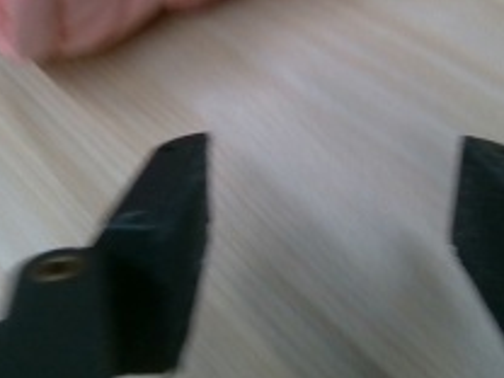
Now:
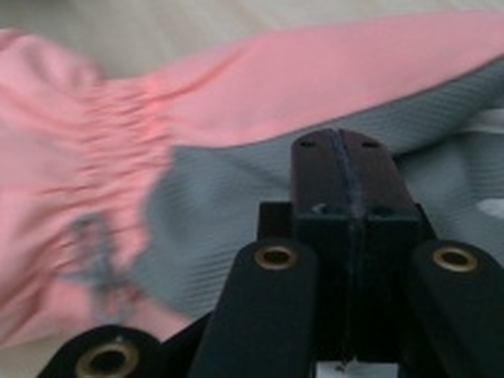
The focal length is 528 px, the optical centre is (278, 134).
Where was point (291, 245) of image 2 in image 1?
on the gripper
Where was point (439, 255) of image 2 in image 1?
on the gripper
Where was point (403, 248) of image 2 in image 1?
on the gripper
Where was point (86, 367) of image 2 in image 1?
on the gripper
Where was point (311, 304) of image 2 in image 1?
on the gripper
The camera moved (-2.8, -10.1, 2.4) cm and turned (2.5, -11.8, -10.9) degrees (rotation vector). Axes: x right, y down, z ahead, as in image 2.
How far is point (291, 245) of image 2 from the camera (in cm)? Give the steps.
Same point in image 1: it moves with the camera, so can't triangulate
Depth ≈ 7.3 cm
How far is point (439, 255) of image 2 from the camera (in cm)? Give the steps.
Same point in image 1: it moves with the camera, so can't triangulate
Depth ≈ 7.2 cm
